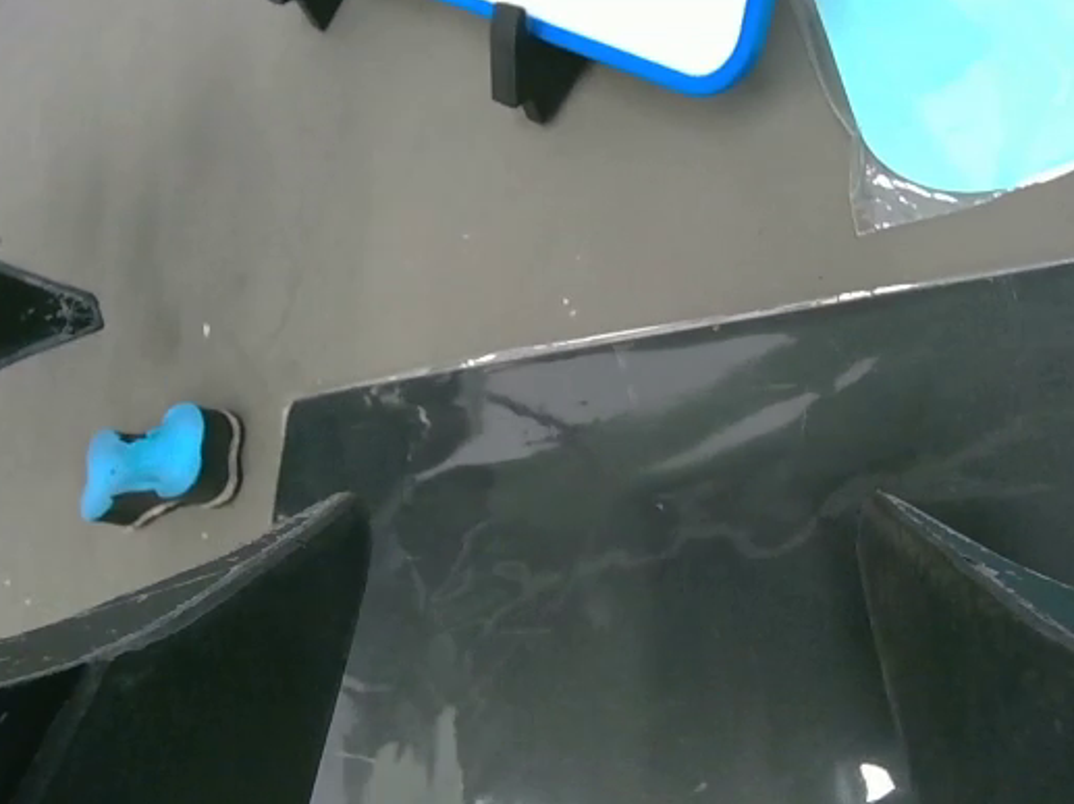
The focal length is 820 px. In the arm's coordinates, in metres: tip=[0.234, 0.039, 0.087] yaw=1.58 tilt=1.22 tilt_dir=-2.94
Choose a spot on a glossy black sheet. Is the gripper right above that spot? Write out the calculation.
Glossy black sheet: pixel (613, 580)
Spot straight below the gripper: (751, 554)
Gap right in the picture ≈ -0.041 m
Gap up in the picture ≈ -0.005 m
Picture right, in the arm's axes = (cos(yaw), sin(yaw)) = (cos(1.58), sin(1.58)) = (-0.009, 1.000)
Picture up, in the arm's axes = (-sin(yaw), cos(yaw)) = (-1.000, -0.009)
Move = gap right × picture right + gap up × picture up = -0.041 × (-0.009, 1.000) + (-0.005) × (-1.000, -0.009) = (0.005, -0.041) m
Target = tip + move = (0.234, 0.039) + (0.005, -0.041) = (0.239, -0.002) m
Distance to move = √(0.005² + (-0.041)²) = 0.041 m
Lined up (within 0.02 m)? 0.041 ≥ 0.02, so no
